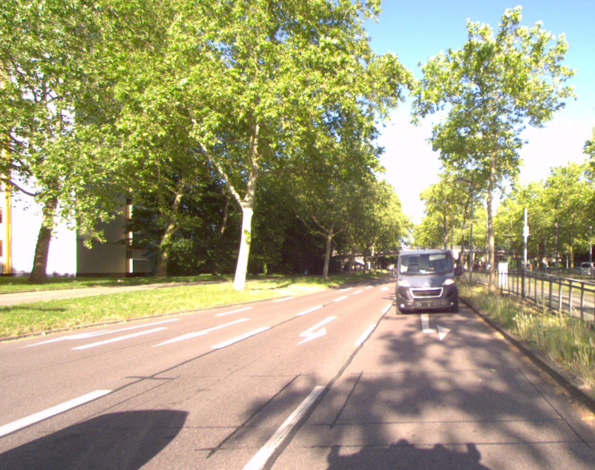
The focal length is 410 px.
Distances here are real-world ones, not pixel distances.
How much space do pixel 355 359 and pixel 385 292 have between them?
18823 mm

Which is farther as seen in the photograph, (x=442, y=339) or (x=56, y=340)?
(x=56, y=340)

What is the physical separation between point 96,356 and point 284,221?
38.9 metres

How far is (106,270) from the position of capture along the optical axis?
4492cm

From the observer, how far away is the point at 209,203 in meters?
41.4

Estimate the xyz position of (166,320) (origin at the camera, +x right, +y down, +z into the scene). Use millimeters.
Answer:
(-4308, 3029, 15974)

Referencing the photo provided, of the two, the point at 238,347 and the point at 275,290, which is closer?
the point at 238,347

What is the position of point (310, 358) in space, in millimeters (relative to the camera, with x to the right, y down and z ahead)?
(290, 2370, 7968)

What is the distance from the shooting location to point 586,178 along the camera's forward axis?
4181 cm

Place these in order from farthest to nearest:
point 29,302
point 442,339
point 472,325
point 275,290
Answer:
point 275,290
point 29,302
point 472,325
point 442,339

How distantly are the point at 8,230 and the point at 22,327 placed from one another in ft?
109

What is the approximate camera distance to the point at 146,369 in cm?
816

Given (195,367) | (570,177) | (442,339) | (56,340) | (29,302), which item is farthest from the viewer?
(570,177)

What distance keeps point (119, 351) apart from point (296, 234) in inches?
1923

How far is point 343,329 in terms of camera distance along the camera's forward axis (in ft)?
36.9

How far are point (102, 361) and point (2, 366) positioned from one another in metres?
1.78

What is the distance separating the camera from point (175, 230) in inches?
1399

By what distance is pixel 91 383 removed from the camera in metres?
7.50

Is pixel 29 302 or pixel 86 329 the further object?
pixel 29 302

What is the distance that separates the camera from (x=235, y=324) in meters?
14.0

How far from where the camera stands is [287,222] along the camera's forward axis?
50.7 metres

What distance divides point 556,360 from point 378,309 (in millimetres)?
10599

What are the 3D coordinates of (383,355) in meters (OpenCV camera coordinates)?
(1.66, 2.30, 7.62)
